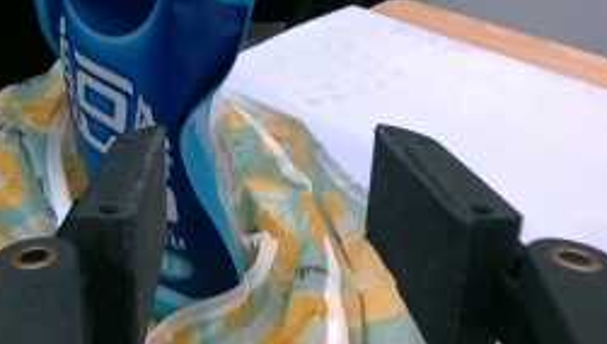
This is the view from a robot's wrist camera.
Question: Which is at a greater distance from the camera, the point at x=356, y=335 or the pouch @ x=136, y=1? Answer "skip" if you can't see it.
Answer: The point at x=356, y=335

Question: Find any bag and give the pixel. Answer "skip" if you can't see it.
Answer: x=281, y=316

Question: What depth does the camera see the point at x=119, y=330 at?
Answer: Around 0.074 m

Question: Estimate how far the point at x=571, y=129 lies from the point at x=330, y=105 in the physical scene.
Answer: Around 0.178 m

